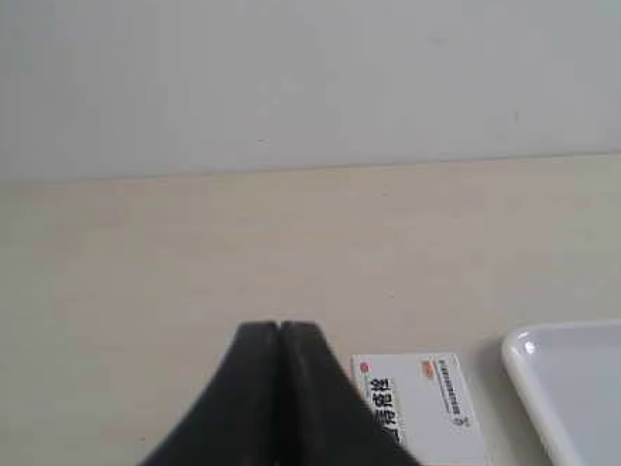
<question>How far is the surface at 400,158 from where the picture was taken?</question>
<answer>0.69 m.</answer>
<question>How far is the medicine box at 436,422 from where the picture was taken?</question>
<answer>0.39 m.</answer>
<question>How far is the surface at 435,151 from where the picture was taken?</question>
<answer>0.68 m.</answer>
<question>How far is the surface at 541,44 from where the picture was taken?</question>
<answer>0.63 m.</answer>
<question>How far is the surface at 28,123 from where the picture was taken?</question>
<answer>0.65 m.</answer>
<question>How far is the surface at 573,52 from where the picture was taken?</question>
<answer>0.63 m.</answer>
